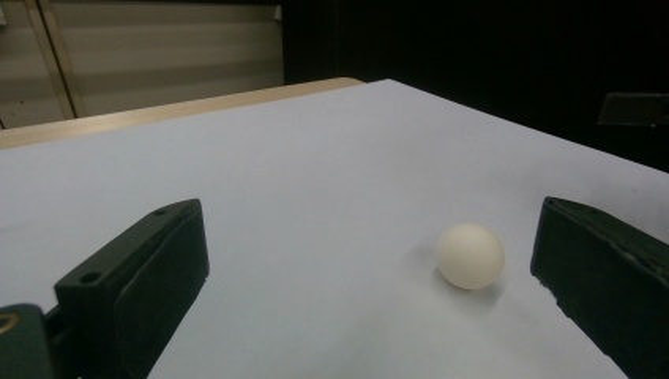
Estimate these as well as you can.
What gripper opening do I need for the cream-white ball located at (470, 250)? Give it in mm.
37 millimetres
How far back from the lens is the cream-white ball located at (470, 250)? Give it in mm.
195 millimetres
